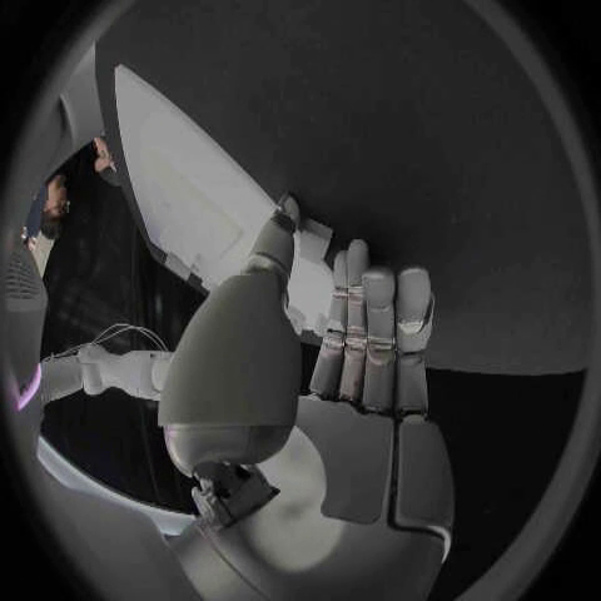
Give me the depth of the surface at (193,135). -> 82 mm
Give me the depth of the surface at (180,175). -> 116 mm
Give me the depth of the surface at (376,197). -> 87 mm
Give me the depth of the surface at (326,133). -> 69 mm
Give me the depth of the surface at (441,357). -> 228 mm
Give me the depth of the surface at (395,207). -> 86 mm
